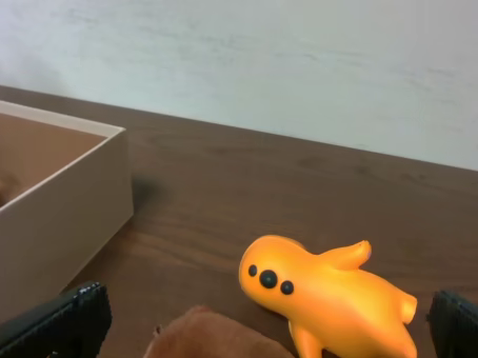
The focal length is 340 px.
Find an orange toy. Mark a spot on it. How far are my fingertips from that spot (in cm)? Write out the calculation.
Where the fingertips would meet: at (265, 313), depth ≈ 9.5 cm
Orange toy: at (345, 309), depth ≈ 23.6 cm
Ahead = object depth − fingertip depth = 23.6 − 9.5 = 14.1 cm
Right of the fingertips ≈ 5.5 cm
Down from the fingertips ≈ 4.9 cm
Straight-line distance = √(ahead² + right² + down²) = √(14.1² + 5.5² + 4.9²) = 15.9 cm
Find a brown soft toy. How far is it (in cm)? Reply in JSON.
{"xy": [204, 347], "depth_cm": 19.3}
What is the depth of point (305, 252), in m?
0.277
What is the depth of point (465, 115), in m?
0.556
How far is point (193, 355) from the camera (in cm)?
19.1
